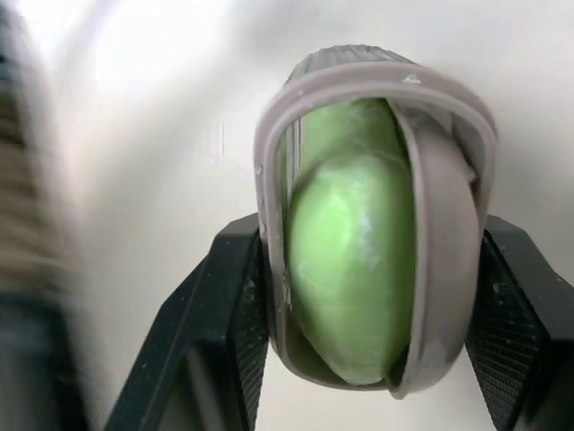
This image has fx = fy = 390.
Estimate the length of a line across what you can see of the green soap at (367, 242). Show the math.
Real span: about 2.1 cm
Edge pixels: (288, 242), (413, 242)
Span in the image = 413 - 288 = 125 px
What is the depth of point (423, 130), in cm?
6.2
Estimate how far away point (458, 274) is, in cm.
6.1
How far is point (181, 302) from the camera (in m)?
0.06
